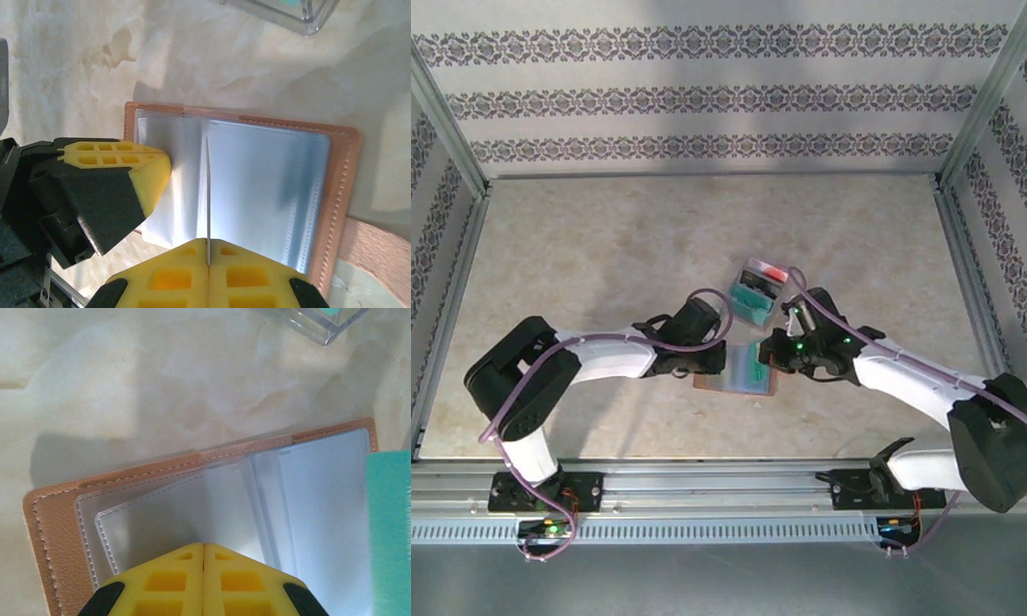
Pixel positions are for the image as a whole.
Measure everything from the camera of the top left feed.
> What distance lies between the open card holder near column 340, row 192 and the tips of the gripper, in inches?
2.6 in.
